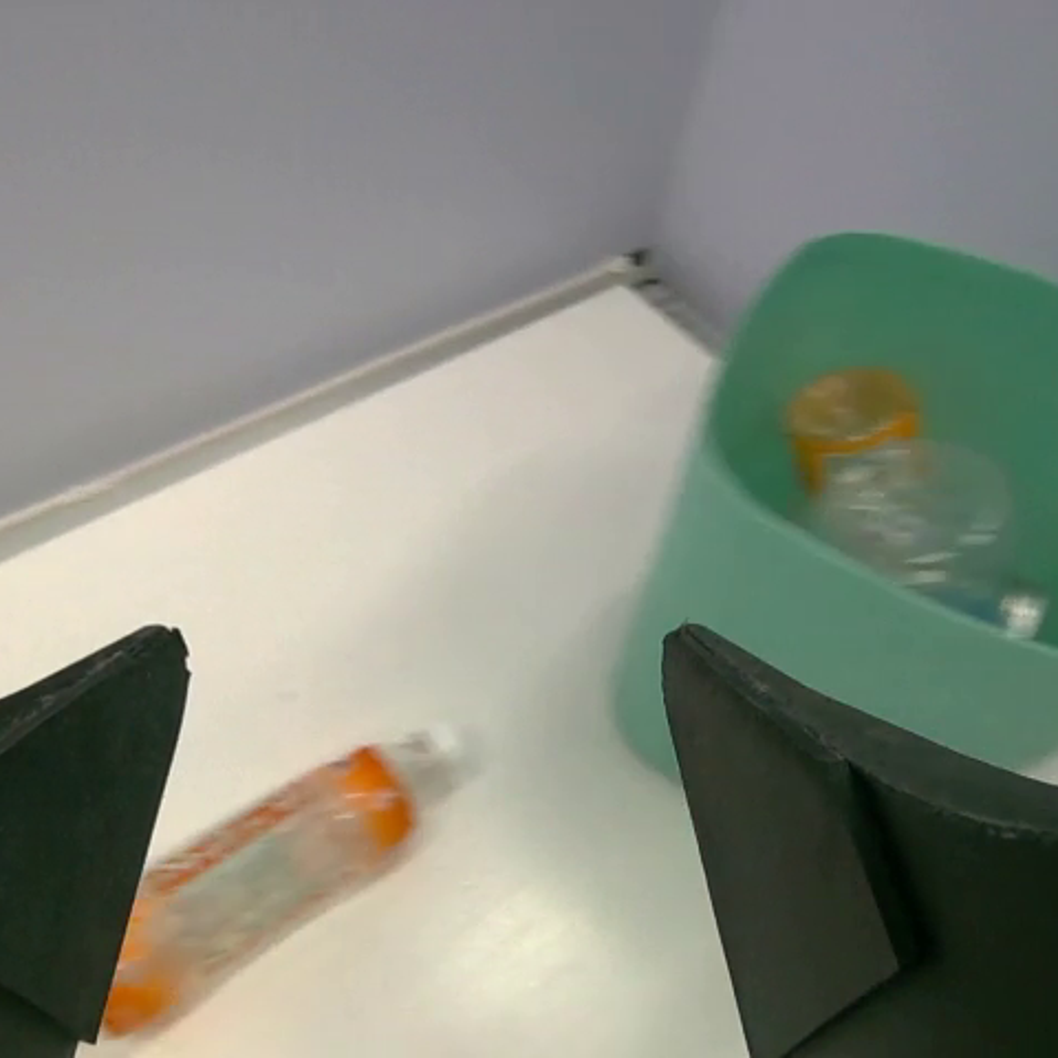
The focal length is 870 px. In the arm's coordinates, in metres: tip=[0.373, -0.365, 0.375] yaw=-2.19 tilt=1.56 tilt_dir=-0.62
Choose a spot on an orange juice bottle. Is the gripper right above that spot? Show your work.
Orange juice bottle: pixel (223, 898)
Spot straight below the gripper: (413, 1016)
Error right in the image ≈ -0.092 m
Error up in the image ≈ 0.039 m
Image right, in the arm's axes = (cos(yaw), sin(yaw)) = (cos(-2.19), sin(-2.19)) = (-0.580, -0.814)
Image up, in the arm's axes = (-sin(yaw), cos(yaw)) = (0.814, -0.580)
Move = error right × image right + error up × image up = -0.092 × (-0.580, -0.814) + 0.039 × (0.814, -0.580) = (0.085, 0.052) m
New position = tip + move = (0.373, -0.365) + (0.085, 0.052) = (0.458, -0.313) m
Distance to move = √(0.085² + 0.052²) = 0.100 m
Lined up (within 0.02 m)? 0.100 ≥ 0.02, so no
